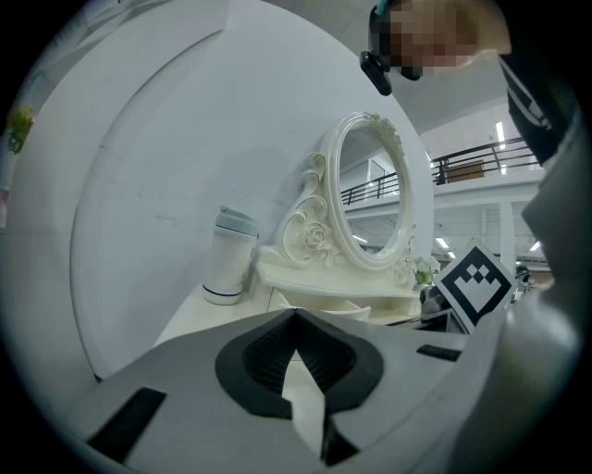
viewer distance to the point at x=293, y=228:
34.1 centimeters
deeper of the point at x=337, y=287 and the point at x=306, y=138:
The point at x=306, y=138
lens-to-point at x=413, y=214 distance:
57.4 centimeters
measured depth of the point at x=175, y=305:
26.8 centimeters
est. distance the point at x=328, y=136 to the point at x=282, y=116:
17.1 centimeters
camera range to the point at x=328, y=136:
39.7 centimeters
the point at x=282, y=116 depth (from camera):
38.1 centimeters
